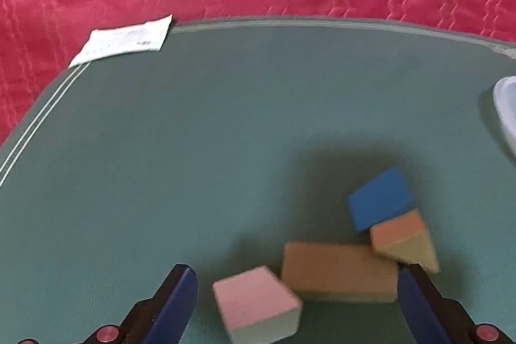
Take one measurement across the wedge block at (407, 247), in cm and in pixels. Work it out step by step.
True size ≈ 2.5 cm
Edges: (384, 257), (431, 238)
Apparent size = √((431 − 384)² + (257 − 238)²) = 51 px
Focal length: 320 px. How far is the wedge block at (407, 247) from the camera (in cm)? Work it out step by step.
Depth = focal length × true size ÷ apparent size = 320 × 2.5 ÷ 51 = 15.7 cm
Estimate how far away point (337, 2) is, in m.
0.449
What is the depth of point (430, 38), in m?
0.430
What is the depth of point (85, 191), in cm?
19.6
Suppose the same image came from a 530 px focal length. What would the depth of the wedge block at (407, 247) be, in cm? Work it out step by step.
Depth = focal length × true size ÷ apparent size = 530 × 2.5 ÷ 51 = 26.0 cm
